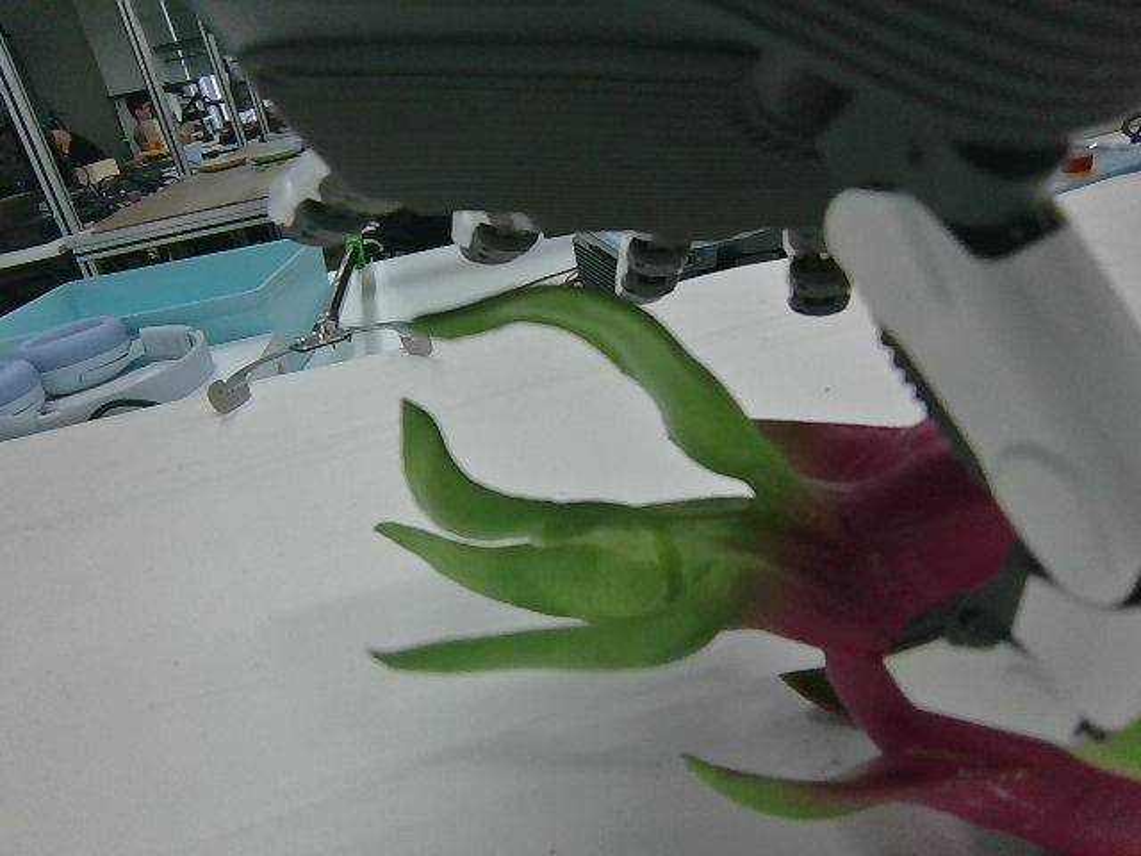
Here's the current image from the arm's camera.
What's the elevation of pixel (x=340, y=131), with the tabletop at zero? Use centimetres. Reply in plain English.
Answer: Pixel (x=340, y=131) is 19 cm above the tabletop.
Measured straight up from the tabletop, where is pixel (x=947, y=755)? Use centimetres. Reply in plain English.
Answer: Measured up from the tabletop, pixel (x=947, y=755) is at 4 cm.
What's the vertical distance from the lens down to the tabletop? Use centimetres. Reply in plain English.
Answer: The camera is 19 cm above the tabletop.
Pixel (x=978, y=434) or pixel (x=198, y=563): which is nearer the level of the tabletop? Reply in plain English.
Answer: The one that's lower is pixel (x=198, y=563).
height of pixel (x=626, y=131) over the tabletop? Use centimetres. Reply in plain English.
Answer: Measured up from the tabletop, pixel (x=626, y=131) is at 18 cm.
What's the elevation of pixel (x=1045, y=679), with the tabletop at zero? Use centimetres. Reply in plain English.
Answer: Relative to the tabletop, the height of pixel (x=1045, y=679) is 12 cm.
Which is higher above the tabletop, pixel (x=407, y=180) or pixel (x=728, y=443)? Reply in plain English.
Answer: The one that's higher is pixel (x=407, y=180).
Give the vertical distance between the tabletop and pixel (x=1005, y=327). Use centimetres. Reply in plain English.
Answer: Pixel (x=1005, y=327) is 16 cm above the tabletop.
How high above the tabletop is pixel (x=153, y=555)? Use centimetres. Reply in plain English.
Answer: Measured up from the tabletop, pixel (x=153, y=555) is at 0 cm.
